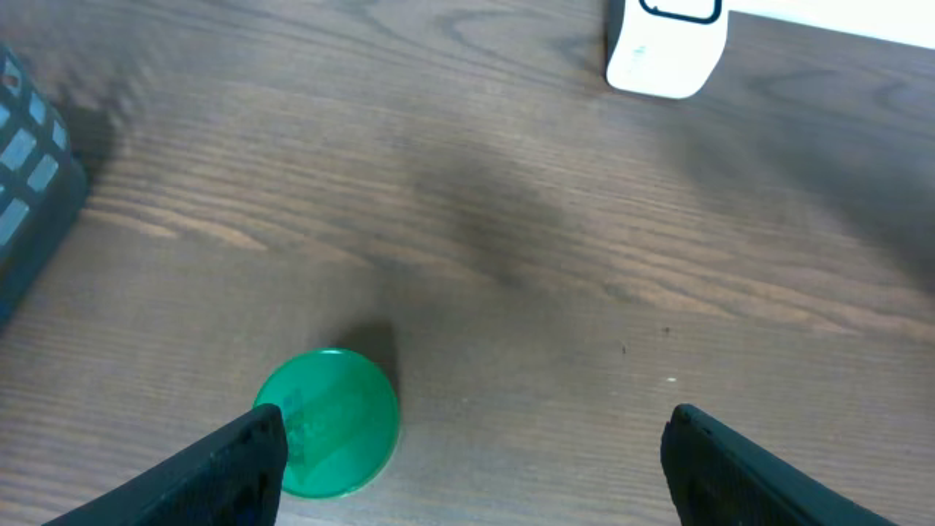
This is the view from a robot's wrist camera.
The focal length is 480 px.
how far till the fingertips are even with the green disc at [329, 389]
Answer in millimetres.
96 millimetres.
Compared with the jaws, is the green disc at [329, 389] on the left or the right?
Left.
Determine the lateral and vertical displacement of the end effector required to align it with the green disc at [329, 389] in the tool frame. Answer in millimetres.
Left by 63 millimetres and down by 73 millimetres.
